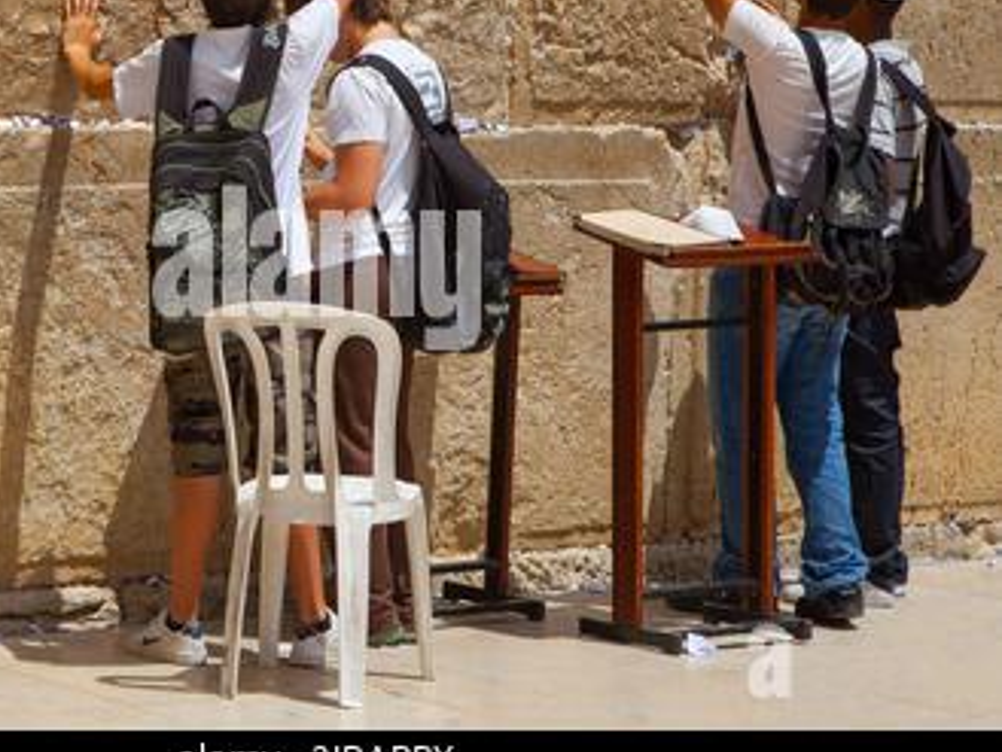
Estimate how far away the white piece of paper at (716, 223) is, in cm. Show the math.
Opposite edges: (687, 213), (743, 238)
Physical size ≈ 15.3 cm
Size in the image = √((743 − 687)² + (238 − 213)²) = 61 px
Focal length ≈ 4890 px
Depth = focal length × physical size ÷ size in the image = 4890 × 15.3 ÷ 61 = 1226.5 cm
